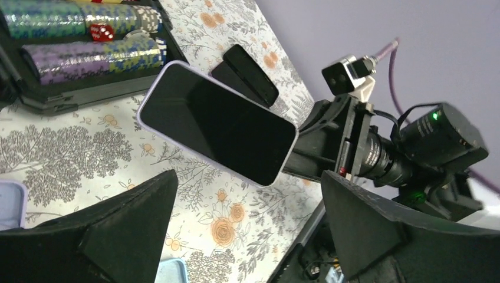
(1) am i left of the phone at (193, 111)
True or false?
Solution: False.
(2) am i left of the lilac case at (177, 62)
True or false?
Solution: False.
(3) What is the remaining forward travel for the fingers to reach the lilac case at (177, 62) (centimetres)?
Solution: 13.9 cm more.
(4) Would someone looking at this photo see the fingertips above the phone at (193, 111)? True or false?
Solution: False.
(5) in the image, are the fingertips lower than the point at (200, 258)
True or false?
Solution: False.
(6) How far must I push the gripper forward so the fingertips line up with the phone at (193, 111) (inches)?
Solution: About 3.9 in along the axis.
